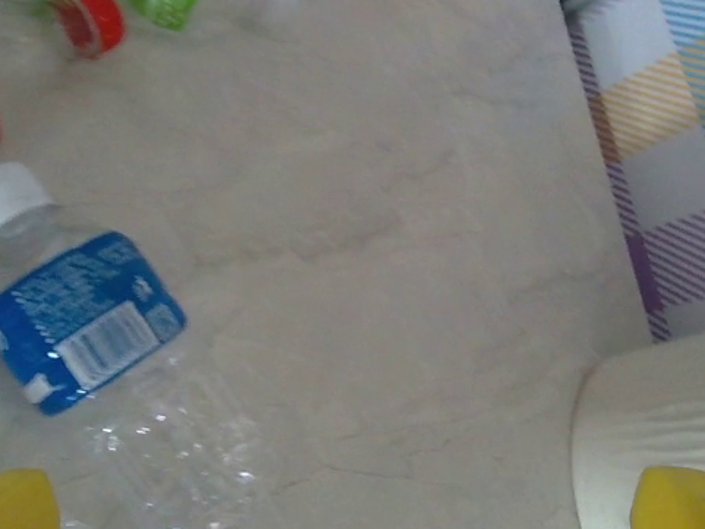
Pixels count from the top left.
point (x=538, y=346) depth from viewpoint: 44.8 centimetres
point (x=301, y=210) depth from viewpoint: 34.6 centimetres
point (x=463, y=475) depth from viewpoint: 36.1 centimetres
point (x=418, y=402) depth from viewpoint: 35.7 centimetres
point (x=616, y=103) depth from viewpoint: 67.3 centimetres
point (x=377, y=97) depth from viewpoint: 41.9 centimetres
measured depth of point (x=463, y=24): 51.9 centimetres
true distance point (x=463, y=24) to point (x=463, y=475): 38.2 centimetres
